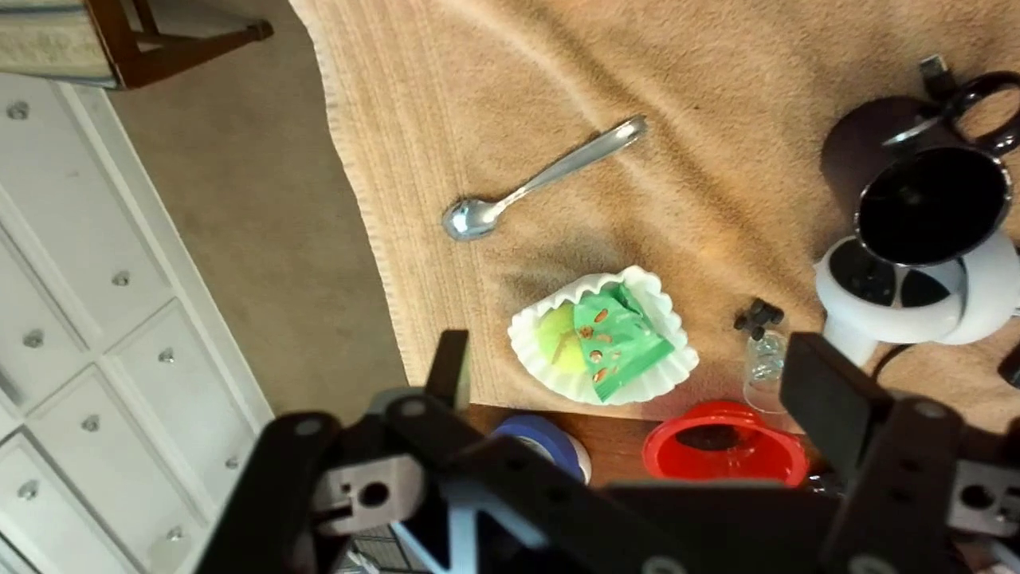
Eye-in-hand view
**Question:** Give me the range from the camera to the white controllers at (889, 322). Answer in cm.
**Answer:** It's roughly 39.0 centimeters from the lens.

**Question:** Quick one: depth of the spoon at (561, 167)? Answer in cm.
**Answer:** It's about 48.2 centimeters away.

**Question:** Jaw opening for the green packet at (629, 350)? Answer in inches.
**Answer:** 2.6 inches wide.

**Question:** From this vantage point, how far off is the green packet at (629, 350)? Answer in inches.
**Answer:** Close to 19.9 inches.

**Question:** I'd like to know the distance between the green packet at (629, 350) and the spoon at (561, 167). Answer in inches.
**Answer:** I'd say 6.6 inches.

